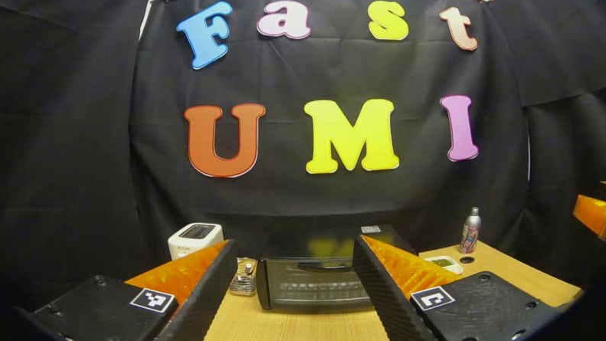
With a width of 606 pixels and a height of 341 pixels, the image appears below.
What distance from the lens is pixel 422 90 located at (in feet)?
2.62

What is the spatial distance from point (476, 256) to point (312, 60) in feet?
3.29

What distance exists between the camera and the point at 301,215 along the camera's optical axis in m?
0.84

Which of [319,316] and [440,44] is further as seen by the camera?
[440,44]

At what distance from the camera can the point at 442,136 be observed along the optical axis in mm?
797

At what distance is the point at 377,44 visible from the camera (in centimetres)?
82.2

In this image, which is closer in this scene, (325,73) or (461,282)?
(461,282)

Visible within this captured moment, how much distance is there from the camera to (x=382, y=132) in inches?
32.76

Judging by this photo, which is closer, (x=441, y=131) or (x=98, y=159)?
(x=98, y=159)

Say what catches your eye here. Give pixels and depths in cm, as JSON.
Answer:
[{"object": "black box-shaped electric oven", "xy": [315, 284], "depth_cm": 46.3}]

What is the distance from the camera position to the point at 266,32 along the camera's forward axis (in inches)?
32.43

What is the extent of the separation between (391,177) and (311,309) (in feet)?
1.84

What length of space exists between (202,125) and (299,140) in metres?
0.36

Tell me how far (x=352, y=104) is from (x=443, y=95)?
0.37 meters

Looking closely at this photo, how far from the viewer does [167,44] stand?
79.0cm

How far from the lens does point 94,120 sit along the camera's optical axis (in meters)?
0.60

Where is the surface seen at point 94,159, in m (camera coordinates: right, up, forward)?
(-0.708, 0.006, 0.613)

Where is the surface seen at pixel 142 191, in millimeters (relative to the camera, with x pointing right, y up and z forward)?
(-636, -119, 832)
